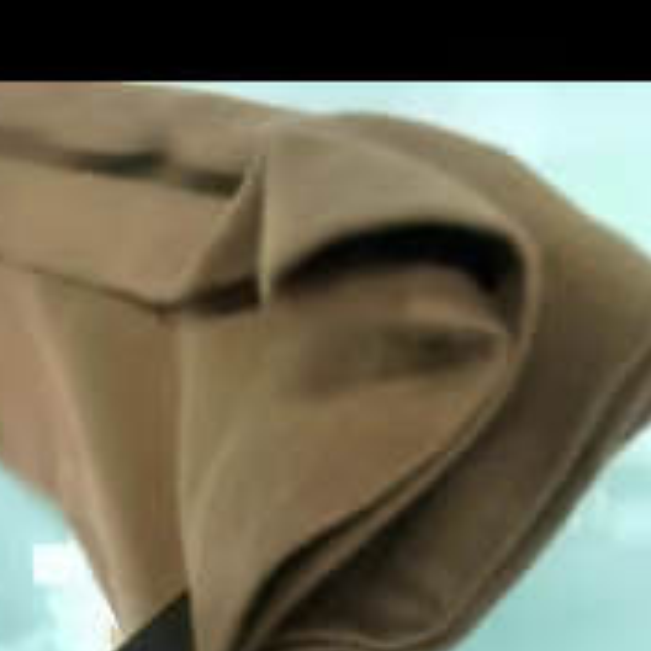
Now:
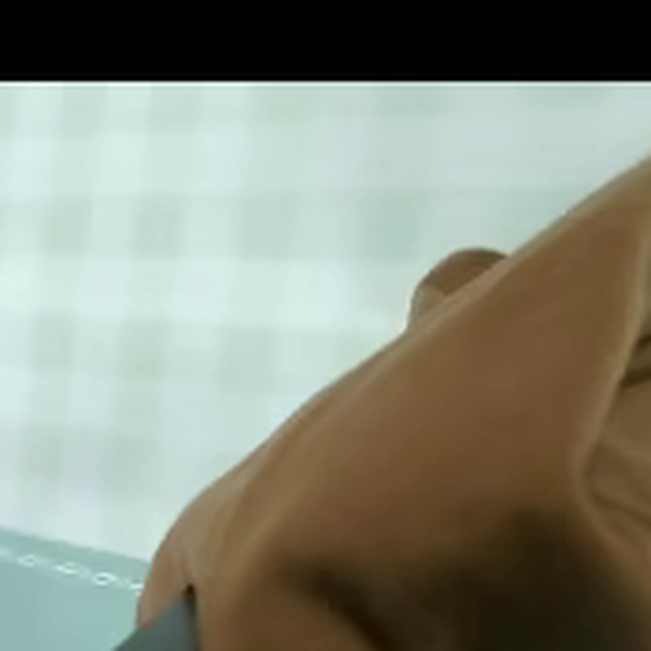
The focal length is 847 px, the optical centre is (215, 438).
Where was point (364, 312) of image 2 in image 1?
out of view
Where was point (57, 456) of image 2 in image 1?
out of view
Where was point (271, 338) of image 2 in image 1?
out of view
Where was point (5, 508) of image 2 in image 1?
out of view
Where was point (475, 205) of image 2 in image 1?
out of view
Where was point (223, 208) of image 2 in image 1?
out of view
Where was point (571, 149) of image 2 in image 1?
out of view
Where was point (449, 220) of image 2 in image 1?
out of view
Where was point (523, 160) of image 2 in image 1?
out of view
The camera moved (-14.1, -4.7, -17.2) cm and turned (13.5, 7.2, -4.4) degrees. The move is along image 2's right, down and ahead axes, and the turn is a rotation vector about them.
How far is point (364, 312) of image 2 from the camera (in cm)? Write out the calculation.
Match in image 1: out of view, so can't triangulate
Depth ≈ 48.1 cm
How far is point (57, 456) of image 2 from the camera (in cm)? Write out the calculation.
Match in image 1: out of view, so can't triangulate
Depth ≈ 61.1 cm
